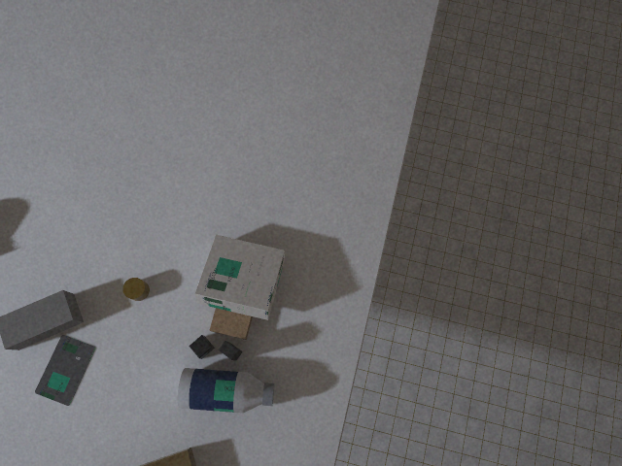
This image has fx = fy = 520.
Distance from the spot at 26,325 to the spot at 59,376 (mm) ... 85
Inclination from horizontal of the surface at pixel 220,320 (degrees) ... 0
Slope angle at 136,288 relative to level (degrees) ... 0
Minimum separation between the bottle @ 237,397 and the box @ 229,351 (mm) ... 14
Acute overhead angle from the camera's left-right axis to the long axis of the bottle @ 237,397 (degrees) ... 4
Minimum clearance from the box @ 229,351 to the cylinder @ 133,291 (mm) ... 140
